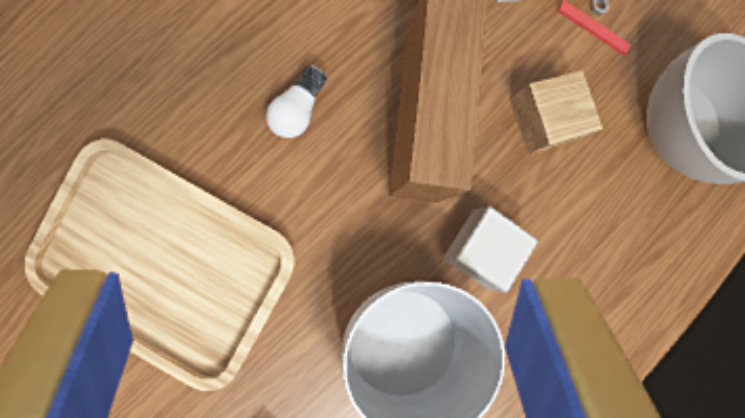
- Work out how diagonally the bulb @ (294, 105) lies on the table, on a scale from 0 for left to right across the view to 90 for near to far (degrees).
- 58°.
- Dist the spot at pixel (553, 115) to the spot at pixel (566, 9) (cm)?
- 10.2cm.
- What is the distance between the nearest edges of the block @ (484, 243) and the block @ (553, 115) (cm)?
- 5.4cm.
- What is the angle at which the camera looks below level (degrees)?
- 82°.
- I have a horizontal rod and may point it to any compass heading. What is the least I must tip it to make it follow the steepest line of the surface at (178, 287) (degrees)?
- 0°.
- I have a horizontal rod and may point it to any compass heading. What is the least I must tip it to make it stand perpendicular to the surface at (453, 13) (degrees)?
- 90°.
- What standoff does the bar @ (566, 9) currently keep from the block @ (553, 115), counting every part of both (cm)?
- 5.2cm.
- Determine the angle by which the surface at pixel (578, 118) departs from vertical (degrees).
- 90°.
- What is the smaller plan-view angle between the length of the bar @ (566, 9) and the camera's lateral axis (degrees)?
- 29°.
